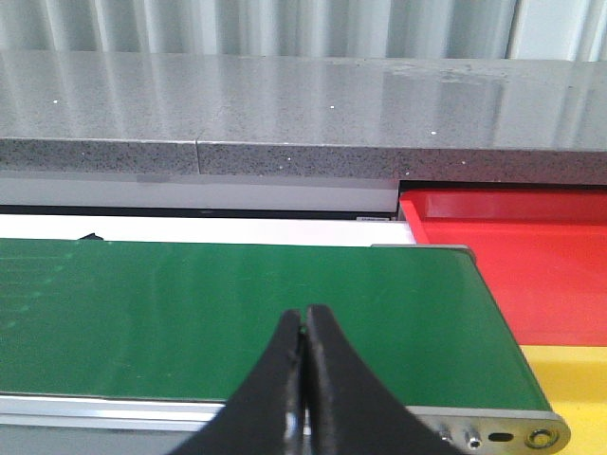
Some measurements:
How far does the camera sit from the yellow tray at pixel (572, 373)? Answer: It's roughly 12.3 in from the lens.
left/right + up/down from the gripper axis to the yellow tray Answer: Adjust 6.9 in right and 5.4 in down.
